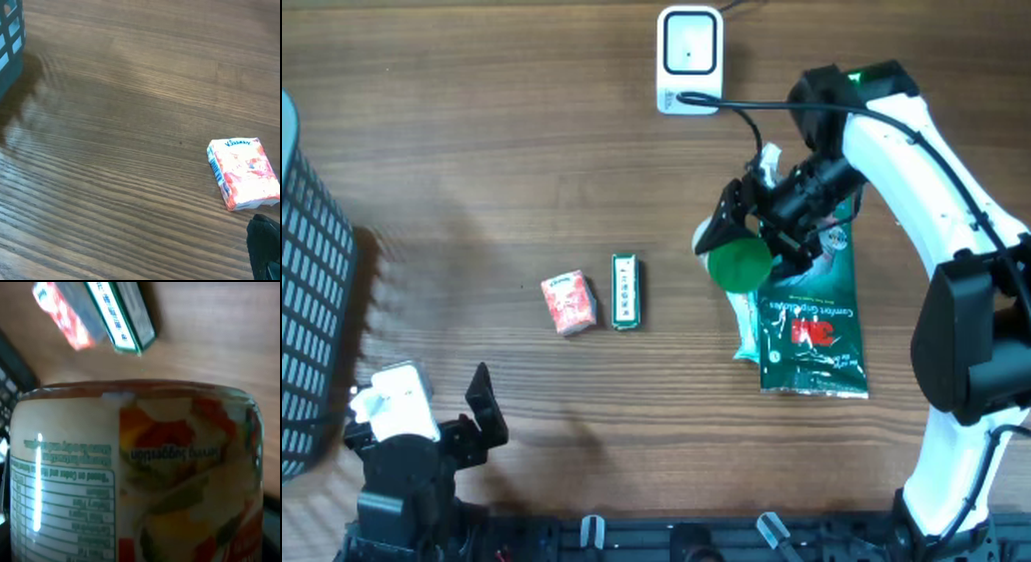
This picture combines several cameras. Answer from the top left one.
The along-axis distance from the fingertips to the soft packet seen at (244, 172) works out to 5 inches.
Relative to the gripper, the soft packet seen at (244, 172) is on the right.
